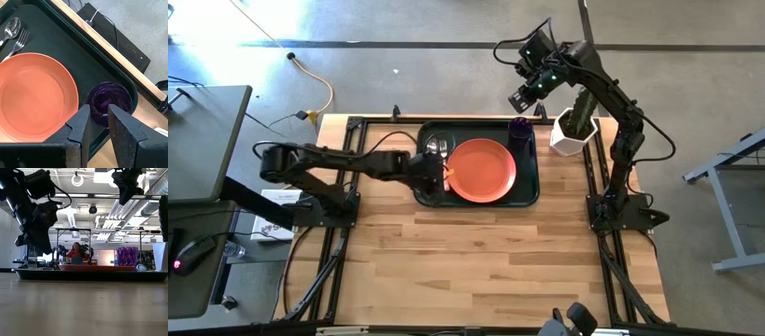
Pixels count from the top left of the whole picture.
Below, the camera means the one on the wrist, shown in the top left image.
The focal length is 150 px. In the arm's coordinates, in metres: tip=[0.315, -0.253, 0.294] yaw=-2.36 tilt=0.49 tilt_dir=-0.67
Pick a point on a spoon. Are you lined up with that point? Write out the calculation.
Spoon: at (3, 41)
Where the gripper would land: (97, 105)
Error right in the image ≈ -0.263 m
Error up in the image ≈ 0.175 m
Image right, in the arm's axes = (cos(yaw), sin(yaw)) = (cos(-2.36), sin(-2.36)) = (-0.710, -0.704)
Image up, in the arm's axes = (-sin(yaw), cos(yaw)) = (0.704, -0.710)
Move = error right × image right + error up × image up = -0.263 × (-0.710, -0.704) + 0.175 × (0.704, -0.710) = (0.310, 0.061) m
Goal = tip + move = (0.315, -0.253) + (0.310, 0.061) = (0.625, -0.192) m
Distance to move = √(0.310² + 0.061²) = 0.316 m
Lined up (within 0.02 m)? 0.316 ≥ 0.02, so no
